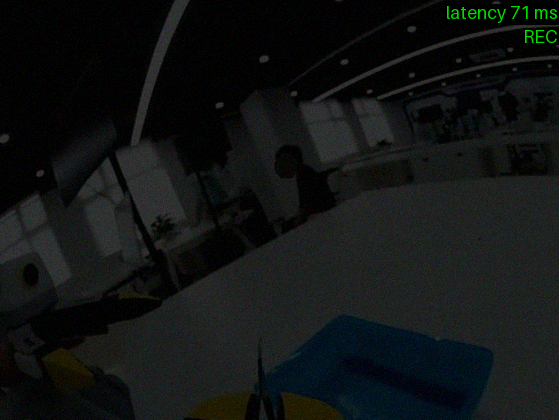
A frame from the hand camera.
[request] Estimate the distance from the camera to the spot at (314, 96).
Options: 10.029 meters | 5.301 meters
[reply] 5.301 meters
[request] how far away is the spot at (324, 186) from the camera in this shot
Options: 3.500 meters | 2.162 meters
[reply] 2.162 meters
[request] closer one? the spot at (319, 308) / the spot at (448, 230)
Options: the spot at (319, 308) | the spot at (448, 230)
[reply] the spot at (319, 308)
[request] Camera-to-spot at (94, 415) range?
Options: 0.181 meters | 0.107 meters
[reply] 0.181 meters
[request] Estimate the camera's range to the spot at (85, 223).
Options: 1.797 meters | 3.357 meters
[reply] 3.357 meters
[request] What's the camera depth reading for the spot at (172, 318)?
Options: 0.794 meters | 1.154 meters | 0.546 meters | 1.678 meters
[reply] 0.546 meters
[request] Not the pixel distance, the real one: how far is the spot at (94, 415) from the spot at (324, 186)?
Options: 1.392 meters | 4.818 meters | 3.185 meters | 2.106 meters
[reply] 2.106 meters
